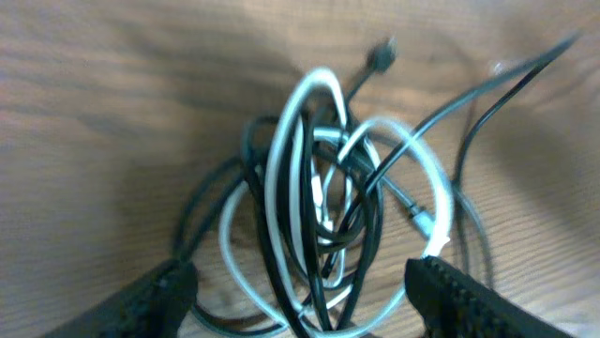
In this image, the depth of the spot at (569, 218) is roughly 9.9 in.
In this image, the depth of the spot at (127, 151) is roughly 5.6 in.
In this image, the depth of the spot at (35, 169) is roughly 5.0 in.
In this image, the depth of the spot at (123, 279) is roughly 5.1 in.
In this image, the depth of the spot at (79, 198) is roughly 5.2 in.
In this image, the depth of the spot at (156, 298) is roughly 3.0 in.
The range from the camera to the spot at (392, 53) is 8.6 in.
